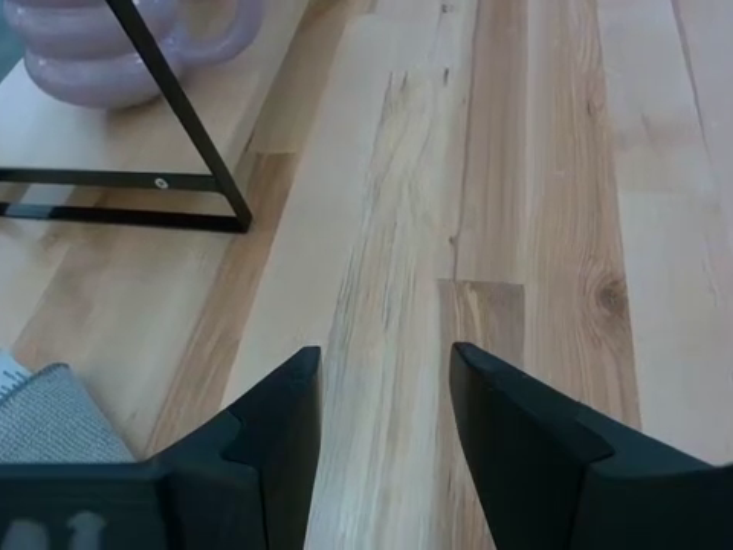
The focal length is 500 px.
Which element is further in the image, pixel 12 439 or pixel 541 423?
pixel 12 439

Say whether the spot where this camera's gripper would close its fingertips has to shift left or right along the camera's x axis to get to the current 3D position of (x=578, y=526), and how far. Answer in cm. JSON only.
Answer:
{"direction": "right", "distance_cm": 2.2}

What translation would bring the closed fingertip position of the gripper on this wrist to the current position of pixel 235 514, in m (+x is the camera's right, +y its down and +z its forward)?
(-0.017, 0.004, -0.061)

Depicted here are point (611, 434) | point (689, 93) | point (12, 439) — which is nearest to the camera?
point (611, 434)

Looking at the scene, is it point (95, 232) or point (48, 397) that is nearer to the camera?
point (48, 397)

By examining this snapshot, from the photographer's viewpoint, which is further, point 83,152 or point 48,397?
point 83,152

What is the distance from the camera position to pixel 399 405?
21.2cm

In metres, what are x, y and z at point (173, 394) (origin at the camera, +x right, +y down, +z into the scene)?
(-0.092, 0.057, 0.229)

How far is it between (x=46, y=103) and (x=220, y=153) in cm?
14.5

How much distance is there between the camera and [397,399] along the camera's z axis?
0.214 meters

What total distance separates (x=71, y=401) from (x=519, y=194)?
23.9cm

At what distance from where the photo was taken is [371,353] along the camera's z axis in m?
0.227

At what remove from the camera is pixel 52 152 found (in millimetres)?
271

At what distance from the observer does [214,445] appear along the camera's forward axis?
0.061 meters

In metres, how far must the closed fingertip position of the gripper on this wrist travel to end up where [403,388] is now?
0.111

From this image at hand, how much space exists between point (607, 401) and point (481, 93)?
198 mm

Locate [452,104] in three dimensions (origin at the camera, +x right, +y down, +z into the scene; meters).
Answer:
(0.053, -0.105, 0.311)

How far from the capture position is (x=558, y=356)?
0.214m

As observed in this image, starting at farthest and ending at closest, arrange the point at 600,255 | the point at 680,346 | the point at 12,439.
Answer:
1. the point at 600,255
2. the point at 680,346
3. the point at 12,439

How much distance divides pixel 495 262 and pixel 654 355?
77mm

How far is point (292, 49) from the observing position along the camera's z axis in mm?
368

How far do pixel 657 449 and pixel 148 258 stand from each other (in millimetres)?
271

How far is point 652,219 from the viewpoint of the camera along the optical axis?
0.805 feet

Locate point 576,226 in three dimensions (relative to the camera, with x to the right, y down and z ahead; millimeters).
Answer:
(103, -24, 249)

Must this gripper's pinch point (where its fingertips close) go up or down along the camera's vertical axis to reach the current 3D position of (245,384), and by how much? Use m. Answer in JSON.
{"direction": "down", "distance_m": 0.031}

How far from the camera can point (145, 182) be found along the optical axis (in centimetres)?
25.4

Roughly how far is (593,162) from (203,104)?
0.215 meters
